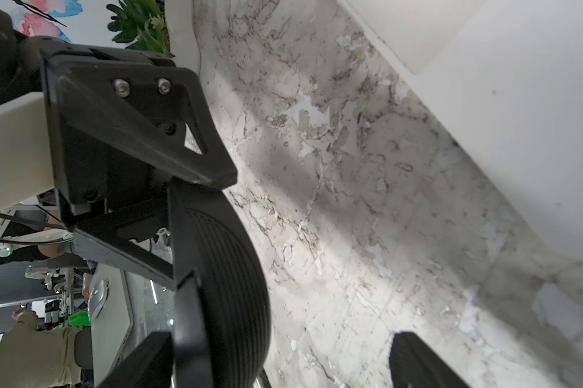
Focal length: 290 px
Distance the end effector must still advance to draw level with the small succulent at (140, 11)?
about 13.0in
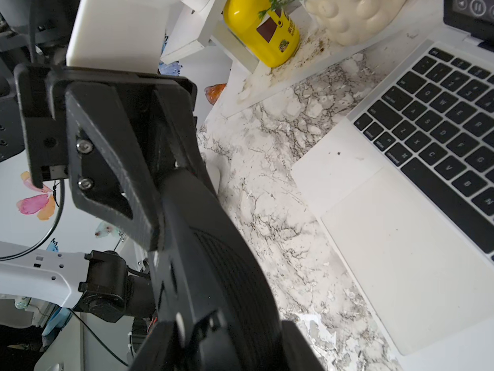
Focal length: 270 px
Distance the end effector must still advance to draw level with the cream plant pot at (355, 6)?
about 11.4in
